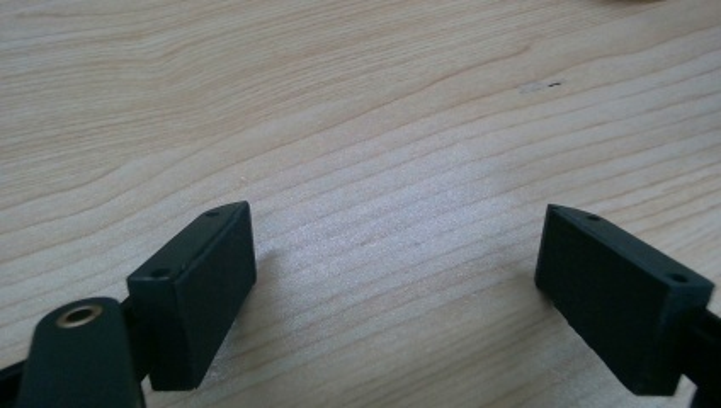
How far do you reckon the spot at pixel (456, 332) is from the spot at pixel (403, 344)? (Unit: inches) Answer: 0.6
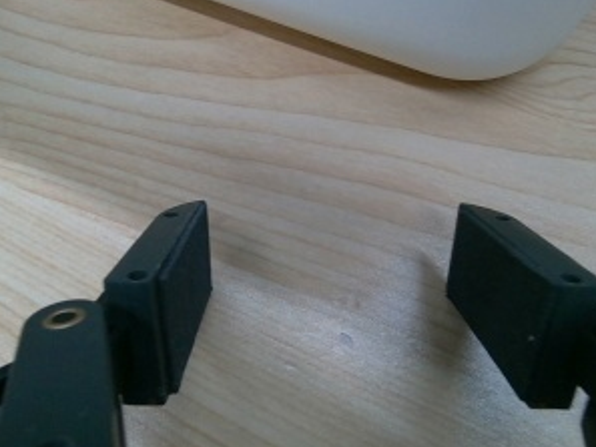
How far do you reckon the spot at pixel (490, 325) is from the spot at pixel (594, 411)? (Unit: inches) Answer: 0.8
